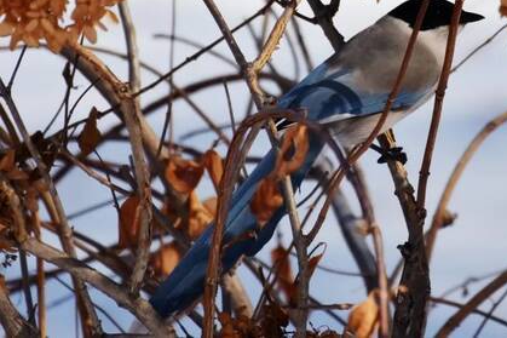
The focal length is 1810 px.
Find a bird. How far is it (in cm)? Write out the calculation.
Location: (341, 118)
Edges: (155, 309), (448, 1)
Size in the image = sqrt((448 - 155)^2 + (309 - 1)^2) = 425 px
Actual size ≈ 27.6 cm
Distance = focal length * actual size / size in the image = 1810 * 27.6 / 425 = 117.5 cm
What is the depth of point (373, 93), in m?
1.177
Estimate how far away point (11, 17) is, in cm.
82.5
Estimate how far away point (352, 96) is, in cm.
115.9
